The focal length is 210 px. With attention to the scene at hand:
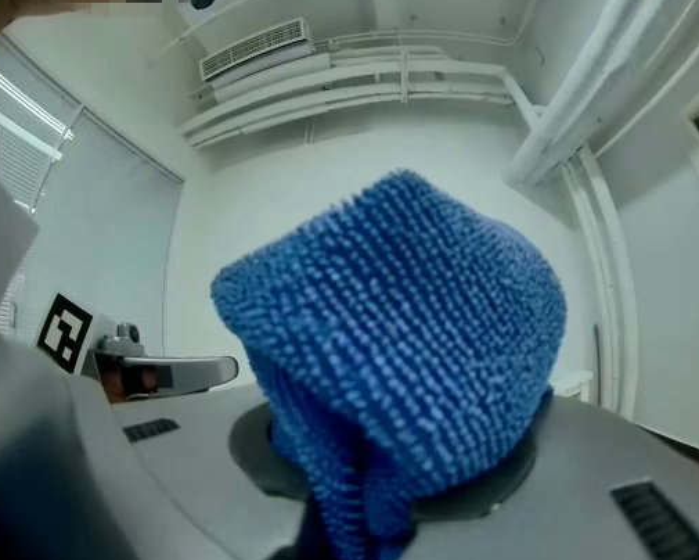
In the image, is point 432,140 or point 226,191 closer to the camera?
point 432,140

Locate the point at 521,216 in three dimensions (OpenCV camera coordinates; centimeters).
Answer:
(127.4, -45.3, 120.1)

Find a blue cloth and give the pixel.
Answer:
[395,352]

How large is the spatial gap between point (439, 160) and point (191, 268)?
7.764ft

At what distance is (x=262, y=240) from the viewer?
1.63m

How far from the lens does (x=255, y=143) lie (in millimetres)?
1844

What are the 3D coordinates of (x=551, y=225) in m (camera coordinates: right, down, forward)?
(1.545, -0.391, 1.130)

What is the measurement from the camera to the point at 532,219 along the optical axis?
3.857ft

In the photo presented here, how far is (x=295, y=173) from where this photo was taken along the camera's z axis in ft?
5.45

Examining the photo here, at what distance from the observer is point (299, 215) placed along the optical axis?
158.6 cm

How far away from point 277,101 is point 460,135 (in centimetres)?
163.2

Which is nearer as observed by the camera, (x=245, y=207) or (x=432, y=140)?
(x=432, y=140)

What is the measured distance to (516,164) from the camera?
1047 millimetres

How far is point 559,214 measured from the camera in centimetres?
111.4

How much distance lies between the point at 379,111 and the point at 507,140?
1218 millimetres

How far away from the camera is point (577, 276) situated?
1036 mm

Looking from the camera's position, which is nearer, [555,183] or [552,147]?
[552,147]

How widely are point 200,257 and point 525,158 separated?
273.0 cm
